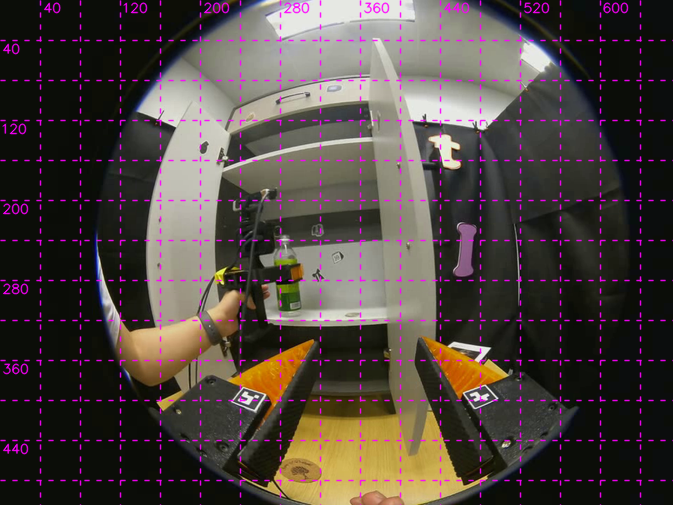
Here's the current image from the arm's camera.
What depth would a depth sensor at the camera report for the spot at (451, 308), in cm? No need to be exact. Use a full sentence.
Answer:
From the lens, the spot at (451, 308) is about 84 centimetres away.
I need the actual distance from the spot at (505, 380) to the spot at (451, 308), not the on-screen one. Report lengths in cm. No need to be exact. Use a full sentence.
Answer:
The 3D distance between the spot at (505, 380) and the spot at (451, 308) comes to 93 centimetres.
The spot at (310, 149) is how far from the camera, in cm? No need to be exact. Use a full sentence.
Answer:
In camera coordinates, the spot at (310, 149) has a depth of 48 centimetres.
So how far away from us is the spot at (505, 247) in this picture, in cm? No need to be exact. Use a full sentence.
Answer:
The depth of the spot at (505, 247) is 79 centimetres.
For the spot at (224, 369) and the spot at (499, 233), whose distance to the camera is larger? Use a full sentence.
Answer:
Comparing the spot at (499, 233) and the spot at (224, 369), the more distant object is the spot at (499, 233).
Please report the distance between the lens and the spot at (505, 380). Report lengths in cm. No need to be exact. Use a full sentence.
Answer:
The image puts the spot at (505, 380) at a depth of 5 centimetres.
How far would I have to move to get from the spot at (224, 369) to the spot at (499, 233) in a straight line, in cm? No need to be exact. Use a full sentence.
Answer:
Going straight from the spot at (224, 369) to the spot at (499, 233) covers 132 centimetres.
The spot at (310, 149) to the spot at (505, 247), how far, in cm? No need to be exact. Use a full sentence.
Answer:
The direct distance between the spot at (310, 149) and the spot at (505, 247) works out to 98 centimetres.
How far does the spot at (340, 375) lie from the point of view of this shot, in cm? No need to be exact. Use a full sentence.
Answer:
Measured from the camera, the spot at (340, 375) is 50 centimetres away.
